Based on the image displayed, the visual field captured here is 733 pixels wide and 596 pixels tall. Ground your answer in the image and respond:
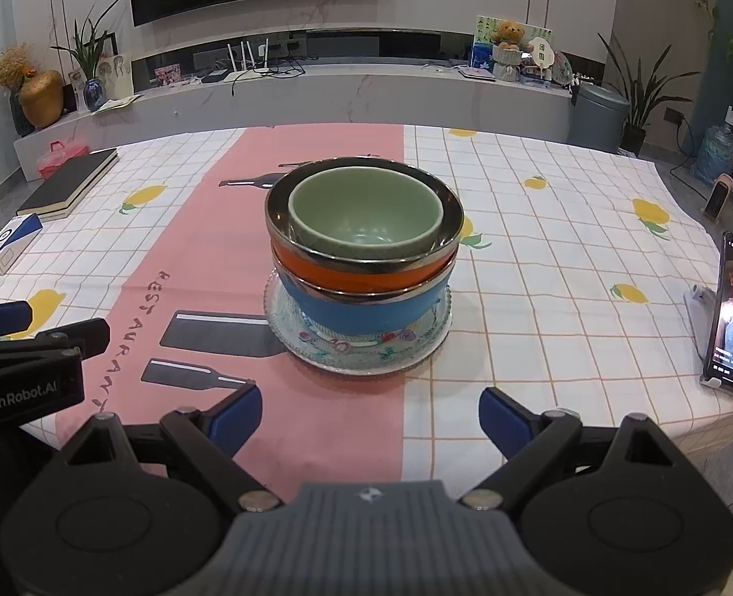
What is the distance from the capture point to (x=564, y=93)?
1414 millimetres

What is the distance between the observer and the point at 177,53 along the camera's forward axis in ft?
4.91

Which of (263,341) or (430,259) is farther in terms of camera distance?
(263,341)

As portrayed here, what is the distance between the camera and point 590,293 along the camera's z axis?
34.6 centimetres

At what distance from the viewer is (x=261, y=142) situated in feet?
1.98

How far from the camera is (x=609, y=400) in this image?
0.26 meters

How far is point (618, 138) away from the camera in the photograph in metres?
1.32

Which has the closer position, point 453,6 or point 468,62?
point 453,6

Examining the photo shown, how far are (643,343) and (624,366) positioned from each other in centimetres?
4.5

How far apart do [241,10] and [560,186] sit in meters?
1.71

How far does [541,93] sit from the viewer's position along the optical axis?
1.41 metres

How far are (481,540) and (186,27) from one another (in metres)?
2.13

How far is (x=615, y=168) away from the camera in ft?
1.89

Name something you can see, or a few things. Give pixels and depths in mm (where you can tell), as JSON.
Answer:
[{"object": "counter", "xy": [555, 243], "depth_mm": 405}, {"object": "blue-and-white box", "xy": [8, 245]}, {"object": "orange bowl", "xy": [346, 276], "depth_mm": 205}, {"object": "small green bowl", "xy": [365, 214], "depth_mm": 269}, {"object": "pink runner", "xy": [215, 243], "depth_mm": 402}, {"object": "glass plate", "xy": [362, 360]}]

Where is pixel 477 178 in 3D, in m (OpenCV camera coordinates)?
(0.157, -0.171, 0.509)

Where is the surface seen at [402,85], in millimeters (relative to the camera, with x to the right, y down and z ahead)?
(152, -909, 1446)

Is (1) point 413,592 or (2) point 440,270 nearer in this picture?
(1) point 413,592

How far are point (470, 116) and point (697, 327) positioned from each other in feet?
4.90
